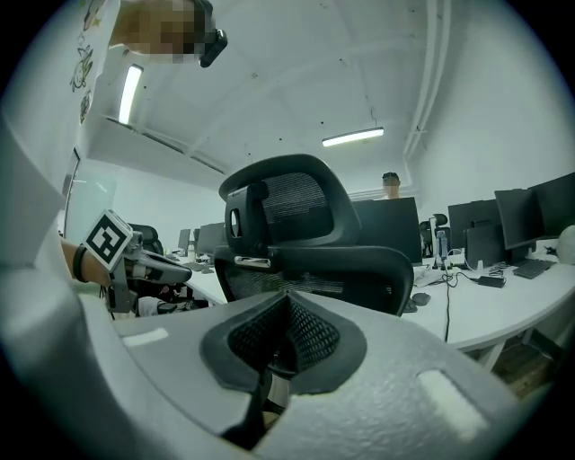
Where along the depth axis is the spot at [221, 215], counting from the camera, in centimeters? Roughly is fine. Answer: Approximately 389 centimeters.
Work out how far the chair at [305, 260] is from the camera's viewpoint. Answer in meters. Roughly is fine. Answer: Approximately 0.21 meters.
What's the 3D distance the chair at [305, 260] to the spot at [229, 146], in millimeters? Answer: Approximately 3807 millimeters.
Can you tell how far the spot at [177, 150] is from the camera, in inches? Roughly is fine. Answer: Approximately 104 inches.
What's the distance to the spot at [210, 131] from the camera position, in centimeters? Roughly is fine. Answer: Approximately 242 centimeters.
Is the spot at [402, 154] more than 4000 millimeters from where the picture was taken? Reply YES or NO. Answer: NO.
